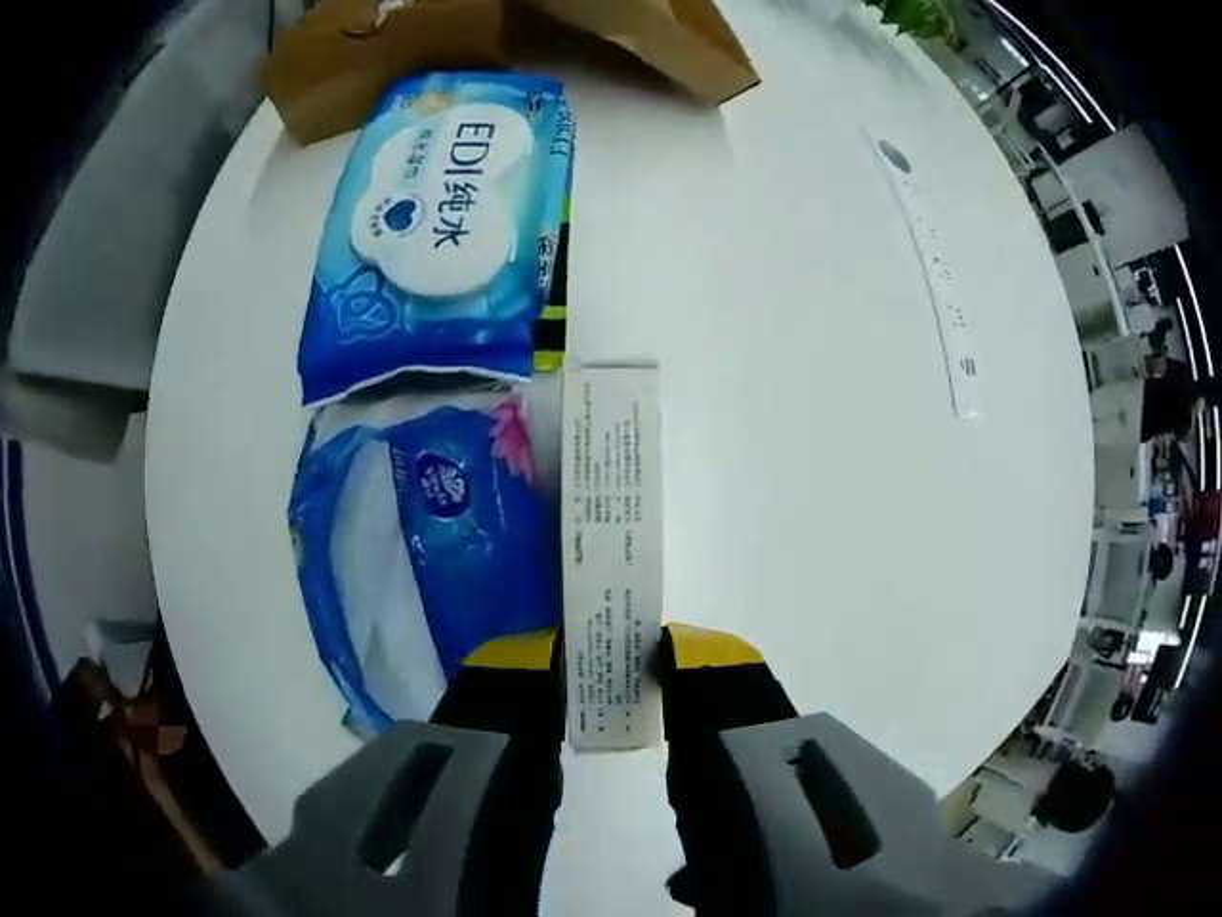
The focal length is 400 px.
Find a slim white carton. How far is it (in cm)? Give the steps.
Pixel: (611, 547)
Edges: (562, 555), (663, 555)
Span in pixels = 663 - 562 = 101 px
True span ~ 2.7 cm
Depth = focal length * true span / span in pixels = 400 * 2.7 / 101 = 10.7 cm
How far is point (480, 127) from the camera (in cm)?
13.5
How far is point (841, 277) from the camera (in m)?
0.201
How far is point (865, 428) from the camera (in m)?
0.195
